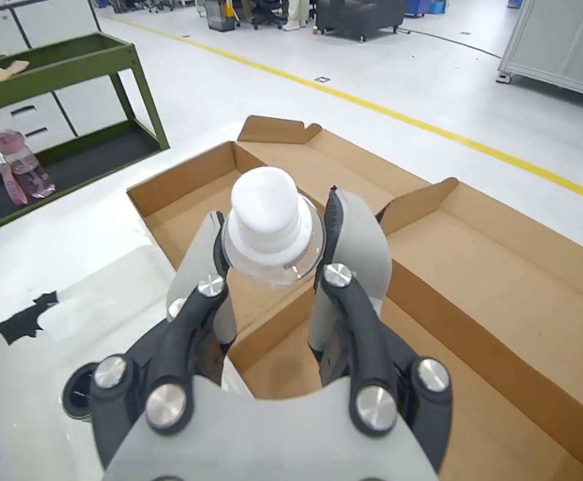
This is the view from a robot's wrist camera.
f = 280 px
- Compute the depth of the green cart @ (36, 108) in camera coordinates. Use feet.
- 4.9 ft.
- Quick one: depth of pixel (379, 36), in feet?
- 11.9 ft.
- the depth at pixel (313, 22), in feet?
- 13.7 ft.
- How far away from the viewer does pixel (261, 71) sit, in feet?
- 8.8 ft.
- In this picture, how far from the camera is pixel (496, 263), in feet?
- 1.3 ft.
